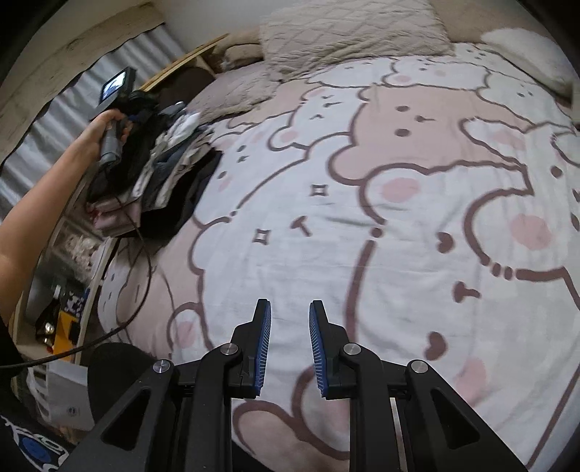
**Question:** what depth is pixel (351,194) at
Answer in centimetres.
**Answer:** I'd estimate 26.3 centimetres.

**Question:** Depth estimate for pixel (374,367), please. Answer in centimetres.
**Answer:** 6.0 centimetres.

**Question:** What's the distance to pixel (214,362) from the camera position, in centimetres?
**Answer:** It's roughly 6.5 centimetres from the lens.

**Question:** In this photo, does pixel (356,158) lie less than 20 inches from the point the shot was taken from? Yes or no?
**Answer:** yes

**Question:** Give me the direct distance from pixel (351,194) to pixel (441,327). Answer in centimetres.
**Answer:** The distance is about 18.2 centimetres.

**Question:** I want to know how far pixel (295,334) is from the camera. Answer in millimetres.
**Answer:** Looks like 205 millimetres.

